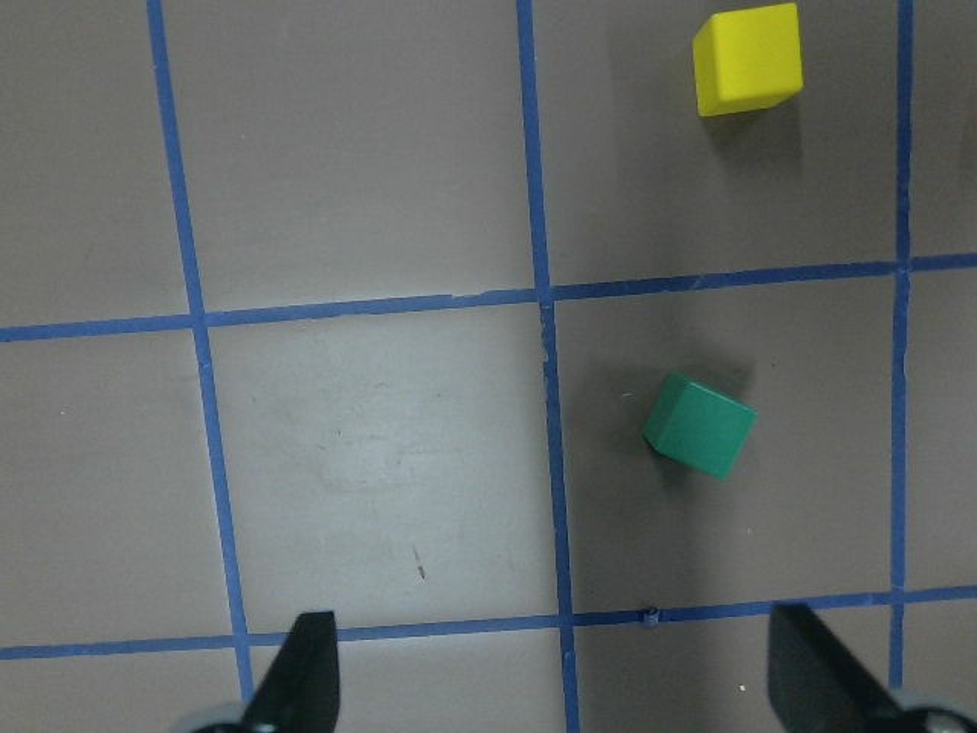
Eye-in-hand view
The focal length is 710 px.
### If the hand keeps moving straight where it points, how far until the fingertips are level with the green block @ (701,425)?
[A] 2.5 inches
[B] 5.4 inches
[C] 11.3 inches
C

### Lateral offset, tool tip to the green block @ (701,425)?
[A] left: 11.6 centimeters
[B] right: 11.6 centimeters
B

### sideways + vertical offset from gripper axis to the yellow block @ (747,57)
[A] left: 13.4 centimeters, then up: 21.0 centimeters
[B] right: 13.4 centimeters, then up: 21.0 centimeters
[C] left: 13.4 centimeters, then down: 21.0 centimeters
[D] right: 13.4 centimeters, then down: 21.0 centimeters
B

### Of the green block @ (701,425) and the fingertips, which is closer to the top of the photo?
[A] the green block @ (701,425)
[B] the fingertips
A

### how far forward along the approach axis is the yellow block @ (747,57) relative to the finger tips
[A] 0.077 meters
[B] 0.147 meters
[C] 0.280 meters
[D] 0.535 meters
C

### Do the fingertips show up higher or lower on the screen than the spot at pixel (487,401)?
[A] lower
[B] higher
A

